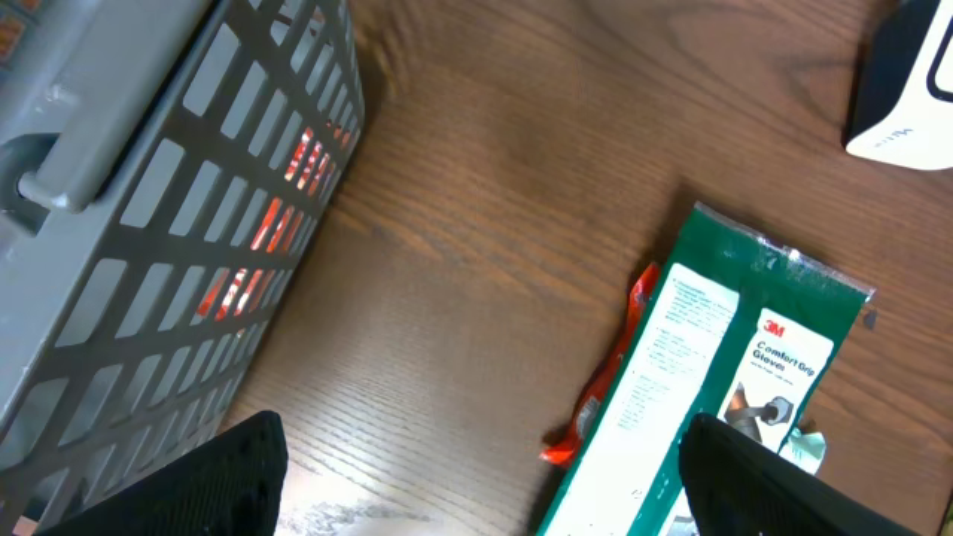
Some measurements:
**Question:** Where's the packet @ (752,310) relative to the claw, left or right?
**Answer:** Going by the photo, right.

**Question:** you're the gripper. is the grey lattice basket @ (143,283) less than 7 cm from your fingertips? Answer yes or no.
**Answer:** No.

**Question:** How far should the end effector advance along its axis to be level with the packet @ (752,310)?
**Answer:** 21.3 cm in the pointing direction.

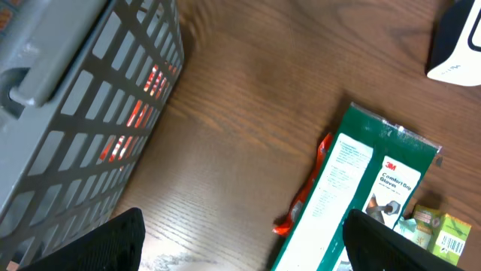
**Question:** Where's the grey lattice basket @ (76,131) relative to the claw, left or right?
**Answer:** Going by the photo, left.

**Question:** How far should the end effector advance along its axis to be level with the grey lattice basket @ (76,131)?
**Answer:** 6.4 cm in the pointing direction.

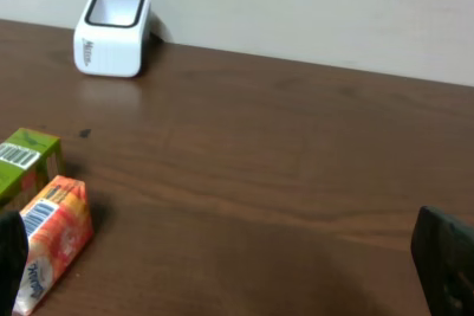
**Question:** Where's the orange carton @ (56,215) relative to the claw, left or right?
**Answer:** Going by the photo, left.

**Question:** How far should the end effector advance along its axis to be level with the white scanner @ (111,34)?
**Answer:** 40.5 cm in the pointing direction.

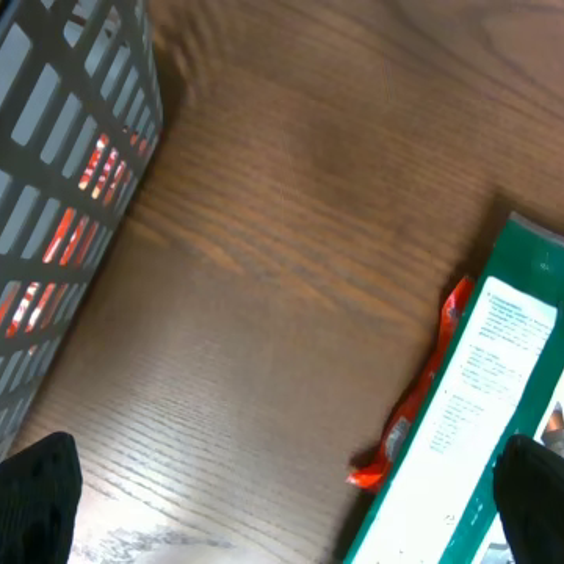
**Question:** Where's the packet @ (368,477) relative to the claw, left or right?
**Answer:** Going by the photo, right.

**Question:** How far should the end effector advance along its axis to be level with the packet @ (368,477)?
**Answer:** 19.2 cm in the pointing direction.

